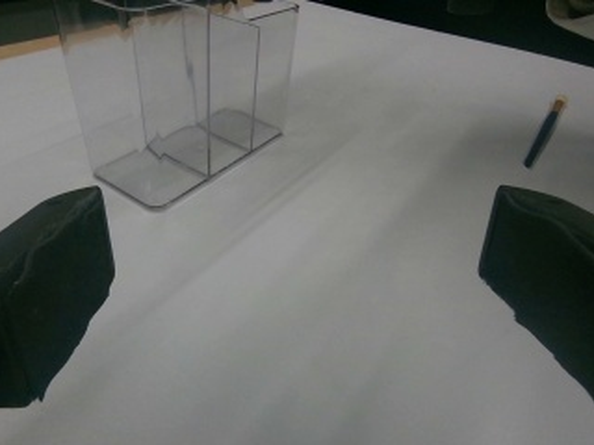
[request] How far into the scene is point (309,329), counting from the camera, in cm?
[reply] Around 17.2 cm.
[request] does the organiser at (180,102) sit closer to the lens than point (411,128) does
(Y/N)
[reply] Y.
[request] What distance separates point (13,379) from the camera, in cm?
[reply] Around 5.6 cm.
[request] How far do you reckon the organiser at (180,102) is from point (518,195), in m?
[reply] Around 0.160 m.
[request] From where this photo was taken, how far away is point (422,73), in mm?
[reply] Around 436 mm.
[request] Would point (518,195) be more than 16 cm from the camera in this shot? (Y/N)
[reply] N.
